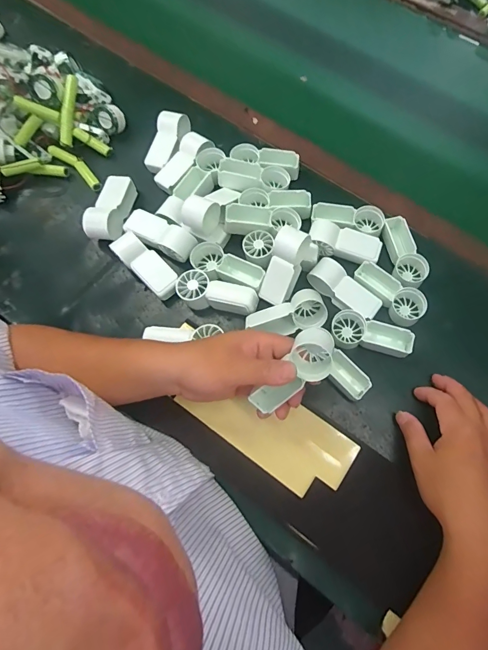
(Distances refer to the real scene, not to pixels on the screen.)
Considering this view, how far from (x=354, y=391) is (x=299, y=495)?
118mm

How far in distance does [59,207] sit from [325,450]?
1.573ft

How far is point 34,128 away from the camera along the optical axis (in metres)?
0.575

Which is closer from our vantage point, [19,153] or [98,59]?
[19,153]

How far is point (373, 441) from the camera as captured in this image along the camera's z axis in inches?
15.74

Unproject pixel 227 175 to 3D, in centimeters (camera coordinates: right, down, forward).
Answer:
(-1.4, -19.7, 48.5)

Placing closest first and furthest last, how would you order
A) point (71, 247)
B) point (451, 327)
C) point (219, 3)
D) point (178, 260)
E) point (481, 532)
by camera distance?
1. point (481, 532)
2. point (451, 327)
3. point (178, 260)
4. point (71, 247)
5. point (219, 3)

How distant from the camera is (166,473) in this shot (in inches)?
13.48

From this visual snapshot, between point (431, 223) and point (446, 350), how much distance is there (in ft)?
0.589

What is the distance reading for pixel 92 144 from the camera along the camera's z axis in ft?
1.869

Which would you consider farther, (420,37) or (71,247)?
(420,37)

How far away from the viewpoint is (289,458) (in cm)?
41.7

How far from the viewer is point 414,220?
47.1cm

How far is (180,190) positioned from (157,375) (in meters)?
0.261

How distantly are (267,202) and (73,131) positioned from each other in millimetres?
299

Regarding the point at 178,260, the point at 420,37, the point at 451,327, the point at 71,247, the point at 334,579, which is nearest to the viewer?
the point at 334,579

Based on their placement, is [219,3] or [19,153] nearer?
[19,153]

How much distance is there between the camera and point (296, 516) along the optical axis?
1.296 ft

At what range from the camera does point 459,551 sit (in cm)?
29.3

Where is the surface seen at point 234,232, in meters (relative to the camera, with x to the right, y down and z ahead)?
(-0.004, -0.121, 0.479)

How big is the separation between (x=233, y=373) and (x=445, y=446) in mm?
206

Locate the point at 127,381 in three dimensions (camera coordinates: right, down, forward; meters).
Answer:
(-0.101, 0.050, 0.395)

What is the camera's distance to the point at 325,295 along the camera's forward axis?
0.451 metres
